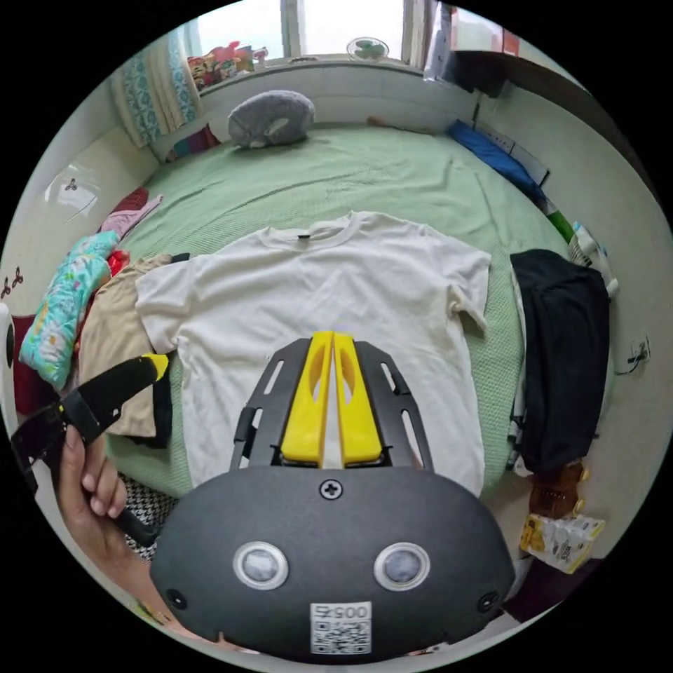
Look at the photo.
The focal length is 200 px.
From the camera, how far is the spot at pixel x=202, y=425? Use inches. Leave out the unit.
9
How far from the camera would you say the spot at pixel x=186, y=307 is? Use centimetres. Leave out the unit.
28
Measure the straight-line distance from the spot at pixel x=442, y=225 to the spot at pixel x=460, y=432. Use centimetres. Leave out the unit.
39
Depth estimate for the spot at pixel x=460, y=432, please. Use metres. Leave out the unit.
0.22
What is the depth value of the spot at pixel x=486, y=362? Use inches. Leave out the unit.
10
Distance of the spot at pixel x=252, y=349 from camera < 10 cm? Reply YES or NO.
NO
